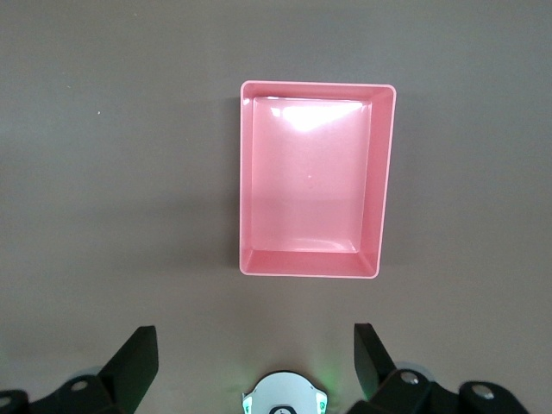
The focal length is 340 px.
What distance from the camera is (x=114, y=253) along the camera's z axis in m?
0.683

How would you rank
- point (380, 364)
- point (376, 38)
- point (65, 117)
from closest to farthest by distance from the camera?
point (380, 364)
point (376, 38)
point (65, 117)

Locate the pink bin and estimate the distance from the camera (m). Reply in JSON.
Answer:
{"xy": [310, 172], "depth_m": 0.640}

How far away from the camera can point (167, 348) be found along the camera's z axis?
2.398ft

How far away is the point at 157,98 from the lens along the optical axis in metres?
0.614

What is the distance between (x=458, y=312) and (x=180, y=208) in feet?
2.018

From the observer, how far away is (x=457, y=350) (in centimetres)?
71.9

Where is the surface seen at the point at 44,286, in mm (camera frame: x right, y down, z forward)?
(-497, 167, 703)

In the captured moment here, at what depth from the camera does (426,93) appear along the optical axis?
0.604 metres

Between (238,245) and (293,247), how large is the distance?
0.111m

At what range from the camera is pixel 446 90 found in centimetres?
60.1

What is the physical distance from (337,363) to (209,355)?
283 mm

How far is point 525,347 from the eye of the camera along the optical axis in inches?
28.10

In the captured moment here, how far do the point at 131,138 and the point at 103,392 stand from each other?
60.6 centimetres

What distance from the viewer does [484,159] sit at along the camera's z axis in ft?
2.059

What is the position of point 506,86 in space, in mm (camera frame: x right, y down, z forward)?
(414, -220, 598)

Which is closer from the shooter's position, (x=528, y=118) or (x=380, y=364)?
(x=380, y=364)

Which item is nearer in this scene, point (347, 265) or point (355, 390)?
point (347, 265)
